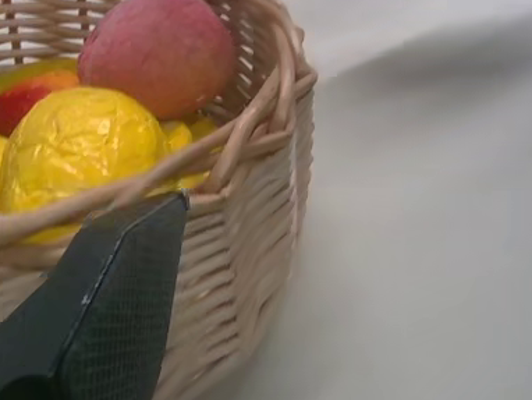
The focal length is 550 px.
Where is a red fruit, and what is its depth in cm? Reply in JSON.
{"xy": [162, 48], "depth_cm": 21.8}
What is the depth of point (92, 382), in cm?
6.2
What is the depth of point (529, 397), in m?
0.200
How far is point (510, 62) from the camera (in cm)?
39.3
